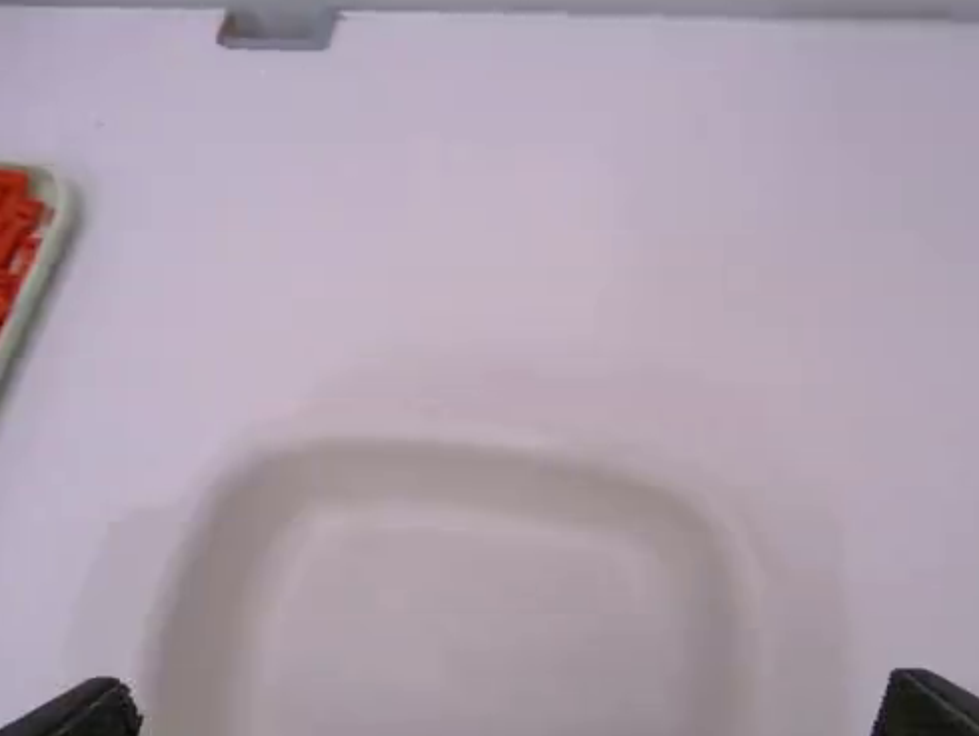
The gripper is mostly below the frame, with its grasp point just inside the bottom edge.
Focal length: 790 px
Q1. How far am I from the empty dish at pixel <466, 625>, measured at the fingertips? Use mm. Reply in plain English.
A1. Distance is 184 millimeters.

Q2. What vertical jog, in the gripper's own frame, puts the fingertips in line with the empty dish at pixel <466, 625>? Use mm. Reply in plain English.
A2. Shift 109 millimeters down.

